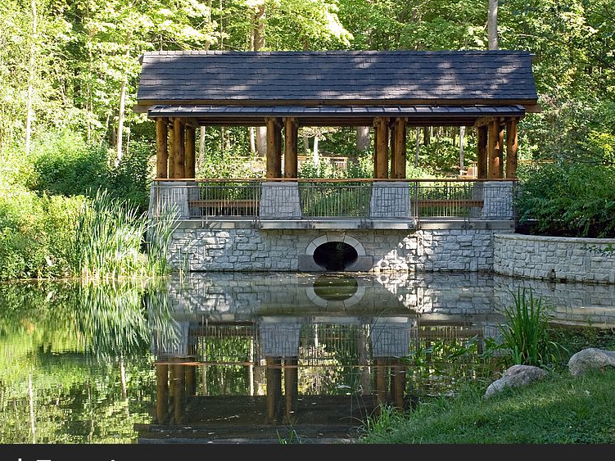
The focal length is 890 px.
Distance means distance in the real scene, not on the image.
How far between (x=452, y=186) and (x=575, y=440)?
1602 cm

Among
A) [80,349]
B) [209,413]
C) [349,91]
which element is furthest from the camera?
[349,91]

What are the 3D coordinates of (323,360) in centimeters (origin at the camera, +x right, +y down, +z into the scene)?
(17, 145, 991)

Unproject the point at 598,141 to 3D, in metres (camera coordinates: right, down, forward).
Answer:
(3.04, -0.93, 9.38)

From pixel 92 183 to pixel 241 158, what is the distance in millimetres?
6311

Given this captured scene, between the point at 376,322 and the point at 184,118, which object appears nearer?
the point at 376,322

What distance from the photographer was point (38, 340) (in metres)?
11.3

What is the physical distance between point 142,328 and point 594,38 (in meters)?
6.95

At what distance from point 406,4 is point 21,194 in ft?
62.8

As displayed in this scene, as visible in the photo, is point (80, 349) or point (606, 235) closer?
point (80, 349)

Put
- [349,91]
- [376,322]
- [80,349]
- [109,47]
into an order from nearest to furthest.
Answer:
1. [80,349]
2. [376,322]
3. [349,91]
4. [109,47]

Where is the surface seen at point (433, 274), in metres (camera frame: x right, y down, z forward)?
(2.79, 0.98, 19.73)

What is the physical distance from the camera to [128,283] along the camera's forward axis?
17.6 metres

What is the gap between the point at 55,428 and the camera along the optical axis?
692cm

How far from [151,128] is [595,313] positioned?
2691 cm

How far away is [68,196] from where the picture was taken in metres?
22.7

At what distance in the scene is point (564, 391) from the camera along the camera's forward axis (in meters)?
6.72

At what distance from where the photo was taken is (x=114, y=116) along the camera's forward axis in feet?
115

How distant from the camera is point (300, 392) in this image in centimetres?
837

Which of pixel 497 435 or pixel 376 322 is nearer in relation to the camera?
pixel 497 435

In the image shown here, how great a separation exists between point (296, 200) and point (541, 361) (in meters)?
12.2

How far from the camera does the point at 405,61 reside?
2184 centimetres

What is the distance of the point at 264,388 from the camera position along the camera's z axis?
8.56 m
